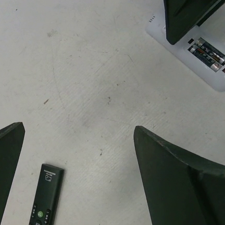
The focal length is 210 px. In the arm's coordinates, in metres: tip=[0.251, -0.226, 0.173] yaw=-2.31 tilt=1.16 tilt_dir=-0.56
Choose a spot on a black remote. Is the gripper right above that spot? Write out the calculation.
Black remote: pixel (45, 196)
Where the gripper would land: (124, 142)
Offset right in the picture ≈ -0.119 m
Offset up in the picture ≈ -0.080 m
Picture right, in the arm's axes = (cos(yaw), sin(yaw)) = (cos(-2.31), sin(-2.31)) = (-0.674, -0.739)
Picture up, in the arm's axes = (-sin(yaw), cos(yaw)) = (0.739, -0.674)
Move = offset right × picture right + offset up × picture up = -0.119 × (-0.674, -0.739) + (-0.080) × (0.739, -0.674) = (0.021, 0.142) m
Target = tip + move = (0.251, -0.226) + (0.021, 0.142) = (0.272, -0.084) m
Length of the move = √(0.021² + 0.142²) = 0.144 m
Lined up (within 0.02 m)? 0.144 ≥ 0.02, so no
